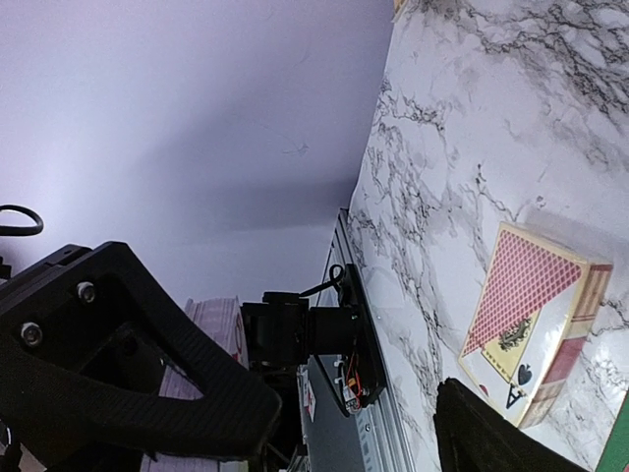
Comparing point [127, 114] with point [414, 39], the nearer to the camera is point [414, 39].
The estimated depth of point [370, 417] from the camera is 13.9 inches.
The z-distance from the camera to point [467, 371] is 6.8 inches.
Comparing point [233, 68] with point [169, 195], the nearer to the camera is point [233, 68].
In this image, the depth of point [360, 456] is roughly 14.3 inches.
